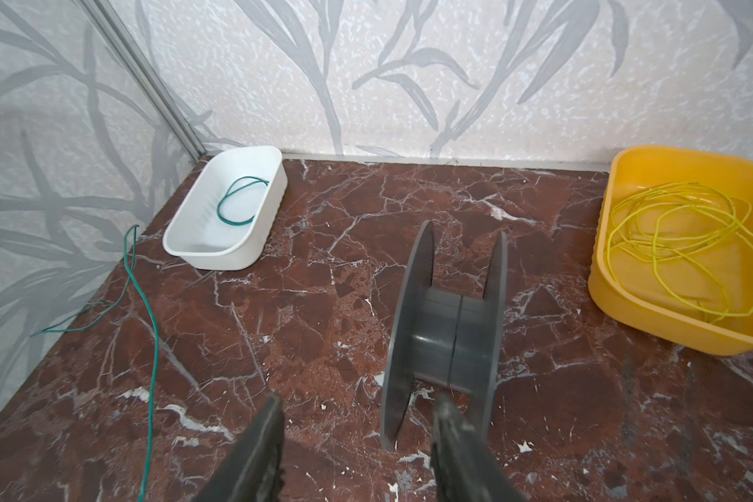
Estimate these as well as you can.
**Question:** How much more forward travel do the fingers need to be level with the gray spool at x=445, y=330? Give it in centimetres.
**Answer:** 13.1 cm

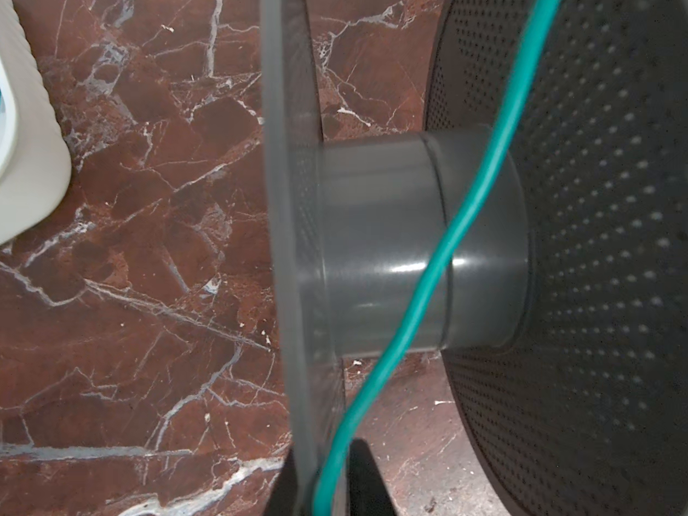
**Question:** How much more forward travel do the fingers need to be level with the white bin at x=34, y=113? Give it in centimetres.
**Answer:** 19.3 cm

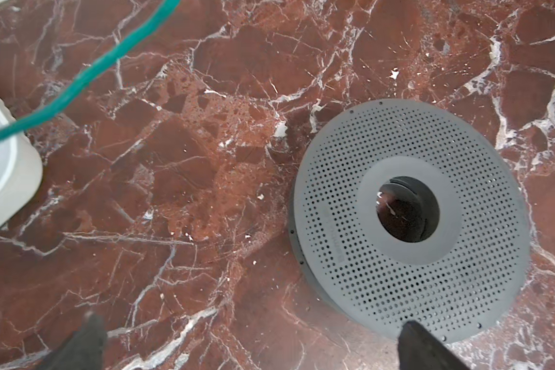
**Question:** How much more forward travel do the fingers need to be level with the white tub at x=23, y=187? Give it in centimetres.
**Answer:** 22.8 cm

